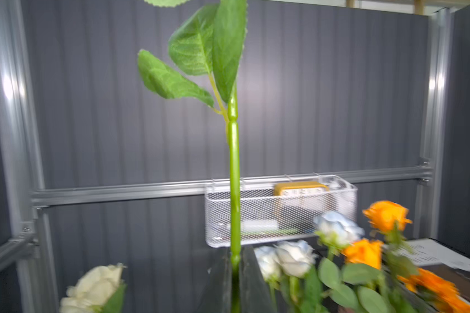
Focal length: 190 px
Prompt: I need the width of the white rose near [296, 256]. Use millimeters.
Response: 62 millimeters

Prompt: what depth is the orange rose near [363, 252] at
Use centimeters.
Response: 35.3 centimeters

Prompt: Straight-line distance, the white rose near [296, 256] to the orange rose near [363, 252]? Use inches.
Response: 5.5 inches

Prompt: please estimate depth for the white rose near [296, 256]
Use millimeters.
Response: 322 millimeters

